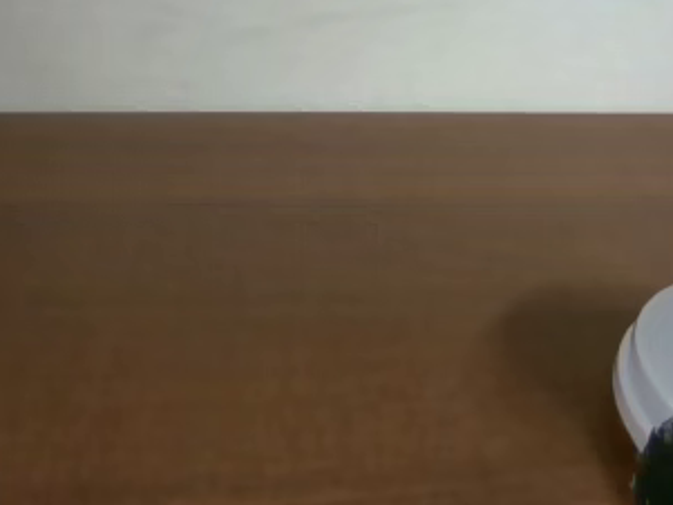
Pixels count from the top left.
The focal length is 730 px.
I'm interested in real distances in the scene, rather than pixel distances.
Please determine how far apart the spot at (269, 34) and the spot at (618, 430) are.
Looks like 40.0cm.
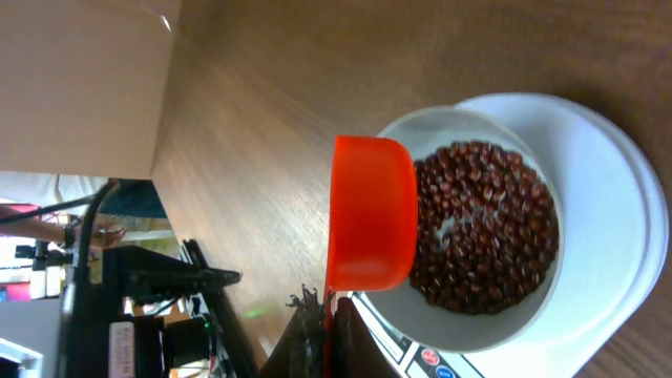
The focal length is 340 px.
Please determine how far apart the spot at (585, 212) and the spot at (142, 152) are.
Looks like 96.4cm.
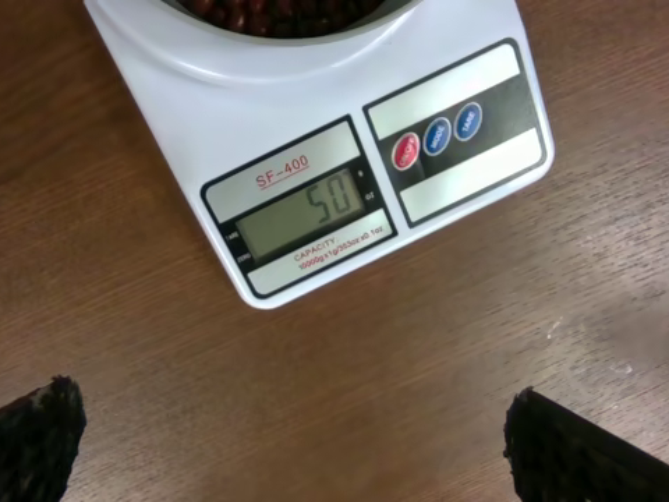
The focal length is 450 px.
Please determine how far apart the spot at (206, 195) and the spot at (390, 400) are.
Looks like 13.5cm.
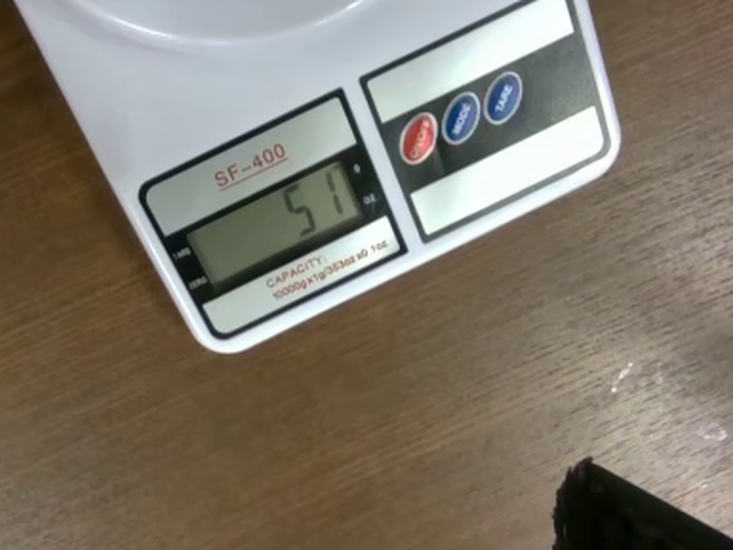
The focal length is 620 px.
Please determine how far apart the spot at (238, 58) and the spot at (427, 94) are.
Looks like 5.7cm.
